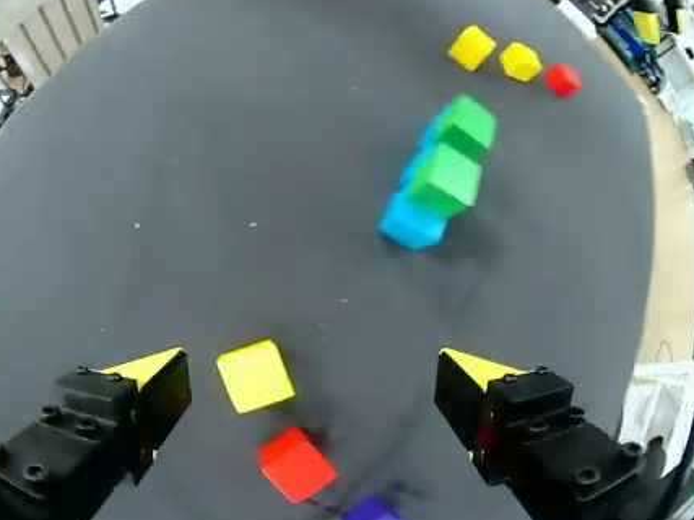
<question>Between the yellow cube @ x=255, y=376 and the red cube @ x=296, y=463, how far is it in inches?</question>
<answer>around 2.1 inches</answer>
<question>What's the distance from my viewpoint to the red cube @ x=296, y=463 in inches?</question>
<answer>around 6.3 inches</answer>
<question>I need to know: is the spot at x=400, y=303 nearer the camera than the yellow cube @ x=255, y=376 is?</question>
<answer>no</answer>
